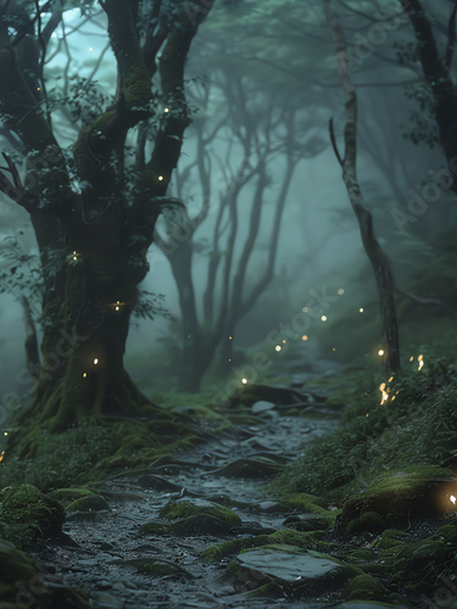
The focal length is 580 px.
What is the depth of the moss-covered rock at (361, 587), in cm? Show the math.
Edge pixels: (342, 591), (385, 591)
Real size ≈ 29.8 cm
Size in pixels = 385 − 342 = 43 px
Depth = focal length × real size / size in pixels = 580 × 29.8 / 43 = 402.0 cm
